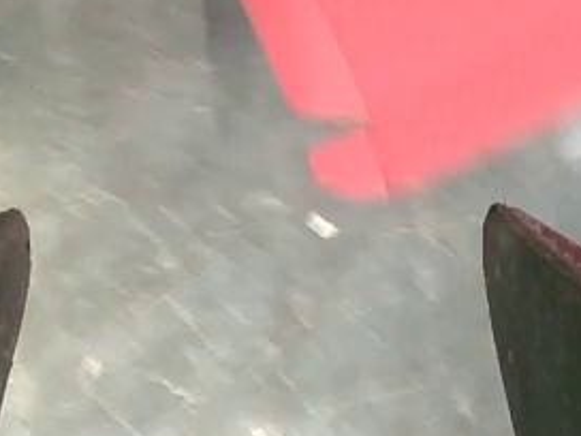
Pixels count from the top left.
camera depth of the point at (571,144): 40.2 centimeters
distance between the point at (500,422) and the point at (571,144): 13.9 centimeters
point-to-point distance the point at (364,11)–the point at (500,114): 4.8 centimeters
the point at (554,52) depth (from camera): 22.3 centimeters
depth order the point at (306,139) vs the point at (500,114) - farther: the point at (306,139)
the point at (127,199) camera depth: 26.8 centimeters
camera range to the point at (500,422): 42.2 centimeters
